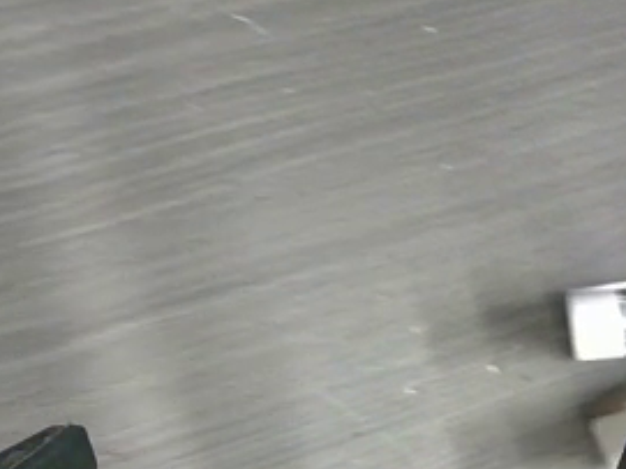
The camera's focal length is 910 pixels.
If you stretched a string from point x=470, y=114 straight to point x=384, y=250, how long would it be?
6.4 cm
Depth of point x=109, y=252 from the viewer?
31.5 cm
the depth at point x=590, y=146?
36.5 cm
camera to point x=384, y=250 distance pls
33.8 cm
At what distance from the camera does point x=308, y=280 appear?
32.9 cm
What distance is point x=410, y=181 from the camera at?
34.4 cm
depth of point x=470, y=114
35.4 cm
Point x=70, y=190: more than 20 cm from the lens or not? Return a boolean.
true
